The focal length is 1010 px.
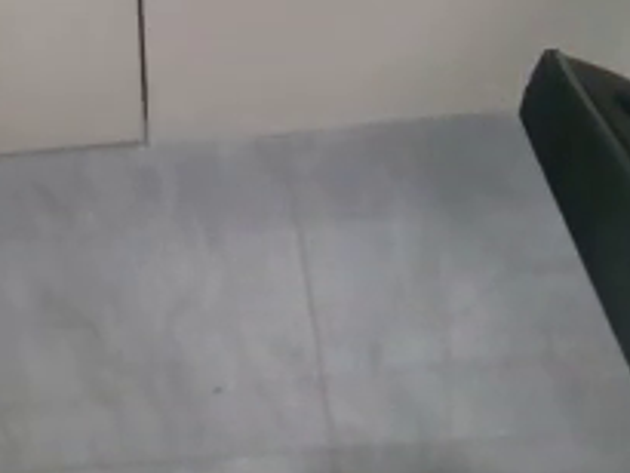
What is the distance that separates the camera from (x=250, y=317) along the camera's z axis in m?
0.824

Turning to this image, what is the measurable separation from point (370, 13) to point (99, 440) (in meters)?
0.380

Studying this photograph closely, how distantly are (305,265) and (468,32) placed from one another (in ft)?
0.822

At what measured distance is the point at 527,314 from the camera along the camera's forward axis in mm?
865

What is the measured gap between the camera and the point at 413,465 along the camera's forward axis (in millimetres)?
805

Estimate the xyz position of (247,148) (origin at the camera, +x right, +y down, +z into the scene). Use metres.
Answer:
(-0.061, -0.077, 0.875)

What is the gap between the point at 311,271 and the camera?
0.849m

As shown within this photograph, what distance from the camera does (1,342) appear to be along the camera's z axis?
0.777 metres

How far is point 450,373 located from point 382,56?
27.3 cm

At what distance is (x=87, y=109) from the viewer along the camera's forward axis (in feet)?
2.244

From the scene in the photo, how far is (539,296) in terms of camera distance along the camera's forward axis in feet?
2.868

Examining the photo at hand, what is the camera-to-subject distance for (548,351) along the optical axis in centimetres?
85.8

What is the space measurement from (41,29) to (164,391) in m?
0.328

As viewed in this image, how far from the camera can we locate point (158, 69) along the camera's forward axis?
2.133ft

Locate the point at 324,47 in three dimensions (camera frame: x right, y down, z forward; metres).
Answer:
(0.004, -0.126, 0.670)

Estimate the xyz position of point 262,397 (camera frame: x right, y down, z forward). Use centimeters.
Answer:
(-4.5, 12.4, 80.3)

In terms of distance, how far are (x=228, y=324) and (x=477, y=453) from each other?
20.9 centimetres

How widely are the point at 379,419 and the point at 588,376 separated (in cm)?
16.9
